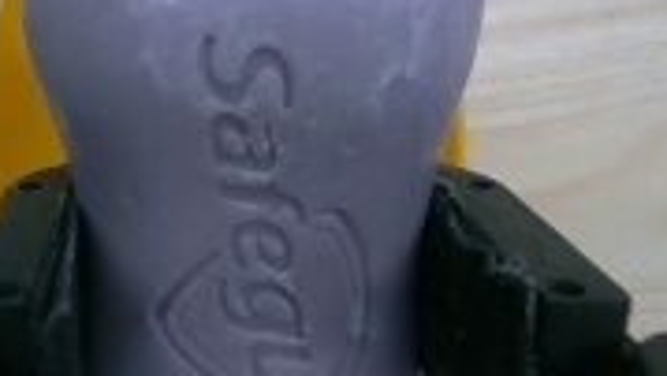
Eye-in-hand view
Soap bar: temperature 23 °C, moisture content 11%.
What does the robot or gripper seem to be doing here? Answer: It seems to be gripping a purple-grey bar of soap between its two black jaws.
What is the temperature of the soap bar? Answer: 23 °C
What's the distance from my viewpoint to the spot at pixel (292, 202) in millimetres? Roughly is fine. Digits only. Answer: 78
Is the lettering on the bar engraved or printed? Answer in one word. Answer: Engraved
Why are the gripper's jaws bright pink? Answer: The jaws aren't pink; they are black.
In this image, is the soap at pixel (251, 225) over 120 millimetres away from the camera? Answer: No.
